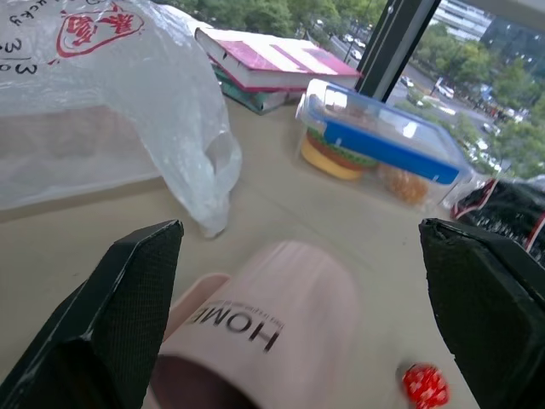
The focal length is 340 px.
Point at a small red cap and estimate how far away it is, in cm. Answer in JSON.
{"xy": [423, 385], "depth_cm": 20.4}
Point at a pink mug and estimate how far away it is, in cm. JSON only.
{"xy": [273, 331], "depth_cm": 13.7}
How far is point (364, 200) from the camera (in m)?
0.392
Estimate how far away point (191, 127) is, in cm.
24.8
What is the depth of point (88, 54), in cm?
22.7
